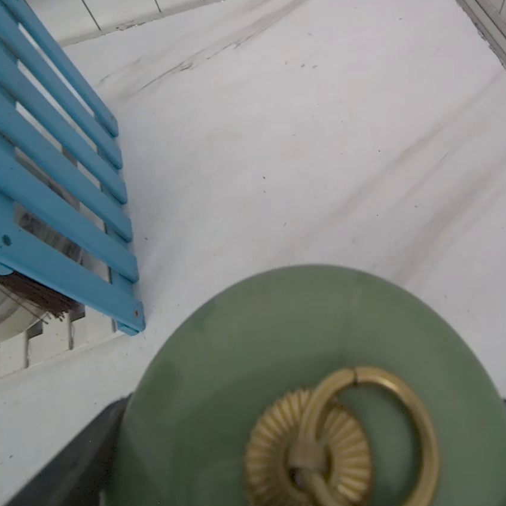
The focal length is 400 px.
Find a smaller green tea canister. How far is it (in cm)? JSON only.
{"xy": [318, 426], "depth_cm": 6.4}
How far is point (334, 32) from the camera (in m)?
0.443
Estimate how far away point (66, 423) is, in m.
0.277
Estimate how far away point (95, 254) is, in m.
0.279
